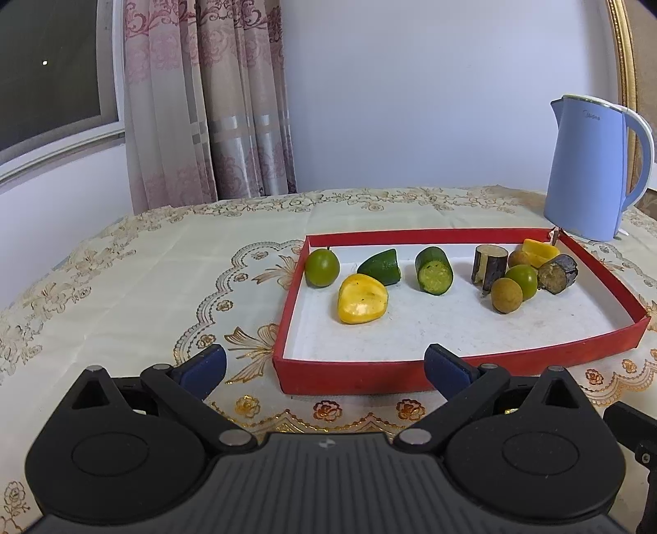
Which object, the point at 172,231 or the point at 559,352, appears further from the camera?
the point at 172,231

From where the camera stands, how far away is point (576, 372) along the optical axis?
0.551 feet

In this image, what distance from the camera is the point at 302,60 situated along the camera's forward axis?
104.3cm

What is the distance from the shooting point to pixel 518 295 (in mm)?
225

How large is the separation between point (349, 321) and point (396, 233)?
0.435ft

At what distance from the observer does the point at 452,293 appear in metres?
0.270

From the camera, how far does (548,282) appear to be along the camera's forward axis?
0.827 feet

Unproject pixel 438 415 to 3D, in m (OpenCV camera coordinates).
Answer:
(0.028, 0.036, 0.068)

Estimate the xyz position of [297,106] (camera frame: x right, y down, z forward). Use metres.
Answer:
(-0.119, -0.702, 1.157)

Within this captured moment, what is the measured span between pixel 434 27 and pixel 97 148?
1.217 m

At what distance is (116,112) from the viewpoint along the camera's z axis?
2.281ft

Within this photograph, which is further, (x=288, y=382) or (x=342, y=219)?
(x=342, y=219)

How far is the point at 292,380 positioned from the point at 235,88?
2.883 feet

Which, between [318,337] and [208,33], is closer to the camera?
[318,337]

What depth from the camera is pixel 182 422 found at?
0.066 metres

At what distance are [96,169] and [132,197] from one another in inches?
6.28

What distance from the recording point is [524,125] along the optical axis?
85.6 centimetres
